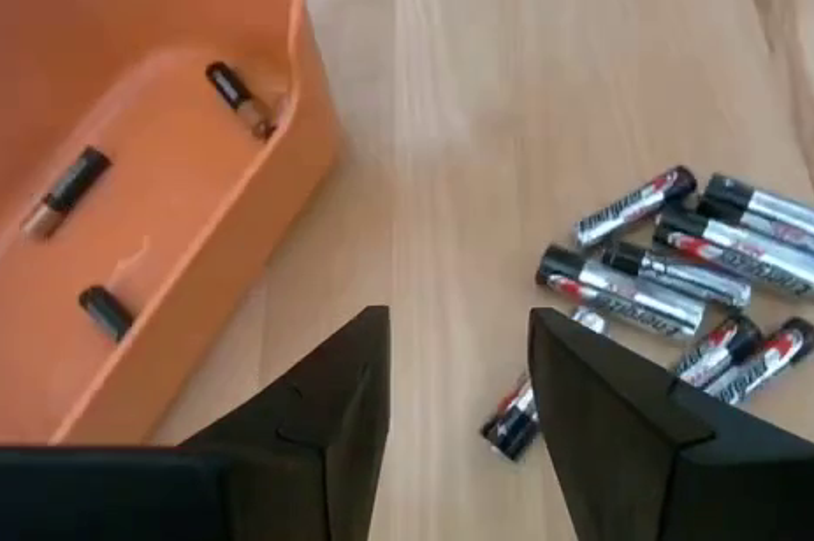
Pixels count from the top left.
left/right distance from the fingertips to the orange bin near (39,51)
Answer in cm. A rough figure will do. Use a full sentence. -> The left/right displacement of the orange bin near (39,51) relative to the tool tip is 17 cm left.
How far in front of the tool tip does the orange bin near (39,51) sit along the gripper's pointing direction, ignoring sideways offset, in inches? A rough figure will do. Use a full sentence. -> Projected onto the approach axis, the distance from the fingertips to the orange bin near (39,51) comes to 6 in.
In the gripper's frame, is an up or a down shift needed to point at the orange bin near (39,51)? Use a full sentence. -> In the gripper's own frame, pointing straight at the orange bin near (39,51) requires the gripper to move up.
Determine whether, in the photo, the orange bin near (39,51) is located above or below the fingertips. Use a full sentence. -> In the photo, the orange bin near (39,51) is above the fingertips.
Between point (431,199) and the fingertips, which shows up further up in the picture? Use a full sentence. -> Point (431,199) is further up in the picture.
